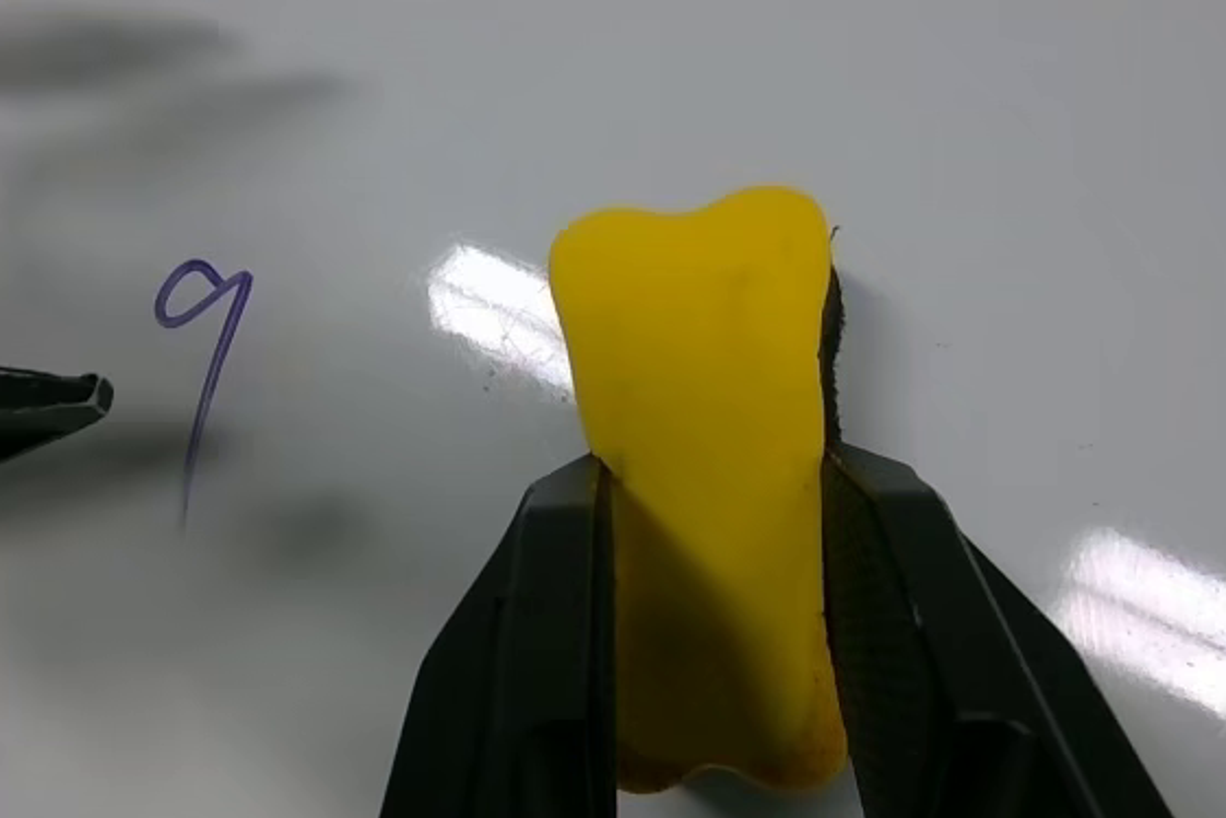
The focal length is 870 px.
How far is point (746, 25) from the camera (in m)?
0.147
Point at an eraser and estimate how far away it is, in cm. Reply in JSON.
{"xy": [693, 449], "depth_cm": 9.6}
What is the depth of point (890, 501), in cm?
7.7
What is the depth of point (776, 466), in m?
0.094
